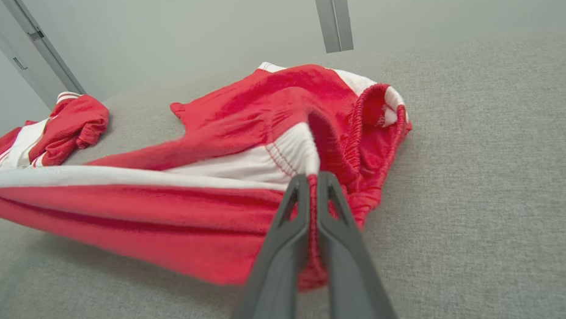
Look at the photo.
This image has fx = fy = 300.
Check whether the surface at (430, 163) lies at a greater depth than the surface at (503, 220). Yes
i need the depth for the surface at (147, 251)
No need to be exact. 17 centimetres
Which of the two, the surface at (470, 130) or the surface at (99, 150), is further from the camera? The surface at (99, 150)
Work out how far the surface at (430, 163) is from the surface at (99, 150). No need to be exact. 38 centimetres
